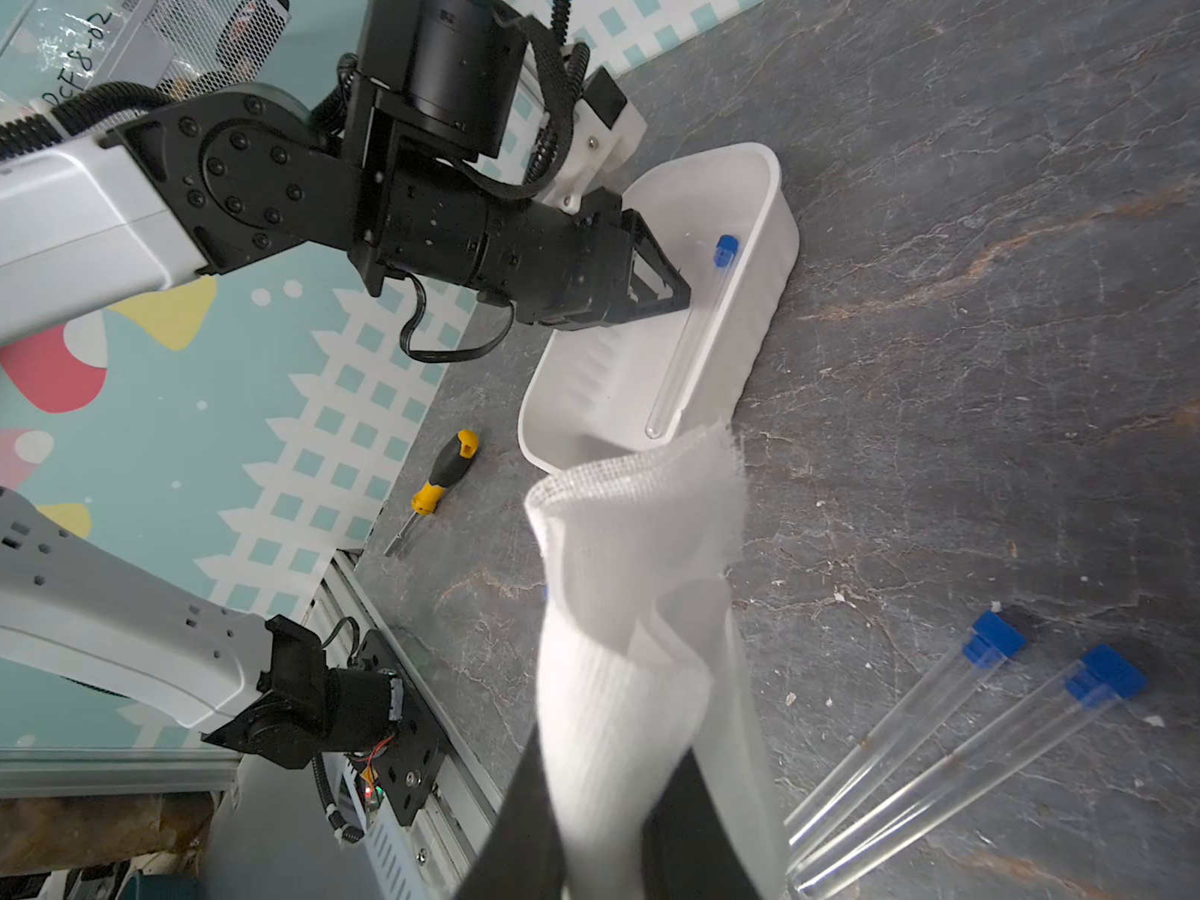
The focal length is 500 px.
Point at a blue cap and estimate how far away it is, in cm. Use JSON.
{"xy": [1108, 673], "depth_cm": 18.3}
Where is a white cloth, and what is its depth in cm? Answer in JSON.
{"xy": [643, 679], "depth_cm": 6.4}
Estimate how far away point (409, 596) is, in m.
0.553
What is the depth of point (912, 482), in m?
0.260
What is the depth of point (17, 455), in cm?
51.6
